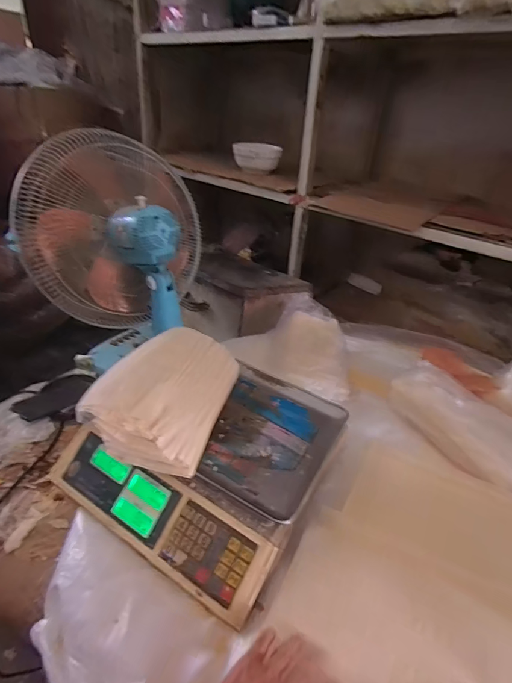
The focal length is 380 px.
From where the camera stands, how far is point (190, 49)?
1.291 metres

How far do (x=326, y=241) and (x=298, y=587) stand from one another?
1223mm

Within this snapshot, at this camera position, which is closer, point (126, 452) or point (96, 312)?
point (126, 452)

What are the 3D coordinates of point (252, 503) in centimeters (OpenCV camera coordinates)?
(-0.4, 19.6, 45.9)

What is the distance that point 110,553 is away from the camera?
18.50 inches

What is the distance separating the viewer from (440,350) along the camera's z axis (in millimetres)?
922

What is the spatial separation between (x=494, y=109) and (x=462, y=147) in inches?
4.45

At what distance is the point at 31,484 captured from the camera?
66.1 centimetres

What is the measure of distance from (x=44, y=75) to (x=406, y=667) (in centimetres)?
206.1

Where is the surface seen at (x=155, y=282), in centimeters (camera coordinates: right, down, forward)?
(-21.2, -12.5, 79.7)

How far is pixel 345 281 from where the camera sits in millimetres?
1445

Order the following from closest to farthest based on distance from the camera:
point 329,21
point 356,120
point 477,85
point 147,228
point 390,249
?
point 147,228 → point 329,21 → point 477,85 → point 356,120 → point 390,249

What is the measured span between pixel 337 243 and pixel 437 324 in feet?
1.561

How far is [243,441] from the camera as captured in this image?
21.24 inches

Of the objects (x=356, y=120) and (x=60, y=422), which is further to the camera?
(x=356, y=120)

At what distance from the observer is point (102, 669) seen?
38.0 centimetres

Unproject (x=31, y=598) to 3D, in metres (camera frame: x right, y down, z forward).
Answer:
(-0.313, 0.357, 0.527)

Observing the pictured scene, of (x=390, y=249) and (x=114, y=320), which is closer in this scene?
(x=114, y=320)

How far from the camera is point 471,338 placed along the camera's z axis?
1113 millimetres

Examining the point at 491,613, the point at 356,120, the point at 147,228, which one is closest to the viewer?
the point at 491,613

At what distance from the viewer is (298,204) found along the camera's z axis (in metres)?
1.037

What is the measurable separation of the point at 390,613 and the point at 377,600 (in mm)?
18

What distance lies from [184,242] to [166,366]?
498mm
